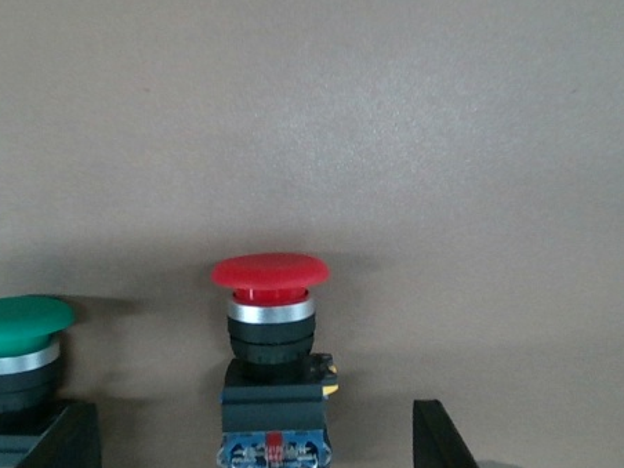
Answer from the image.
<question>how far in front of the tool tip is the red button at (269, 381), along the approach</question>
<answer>1.3 centimetres.</answer>
